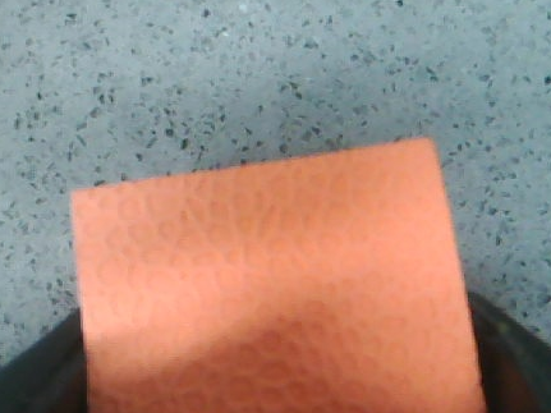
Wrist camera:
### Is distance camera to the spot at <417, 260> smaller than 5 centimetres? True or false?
false

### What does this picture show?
It shows a close-up of an orange block-like object with a bumpy texture in front of a speckled grey surface.

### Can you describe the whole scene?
An orange object with straight edges and a dimpled pattern fills much of the lower part of the view. Behind it is a grey surface covered in dark specks. Dark, blurry shapes, probably the gripper's fingers, show at the lower left and lower right.

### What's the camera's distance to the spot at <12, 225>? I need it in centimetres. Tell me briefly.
Close to 16.0 centimetres.

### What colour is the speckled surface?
The surface is grey with darker specks.

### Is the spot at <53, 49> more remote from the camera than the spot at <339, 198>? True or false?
true

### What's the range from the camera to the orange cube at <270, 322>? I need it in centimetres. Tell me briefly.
Around 9.5 centimetres.

